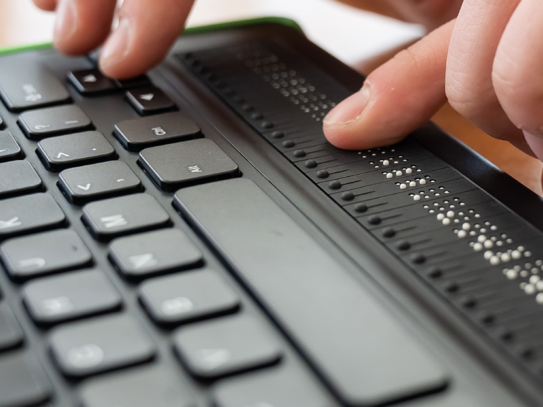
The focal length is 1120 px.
From the image, estimate how long the keyboard key at (x=226, y=346) really is.
0.015 m
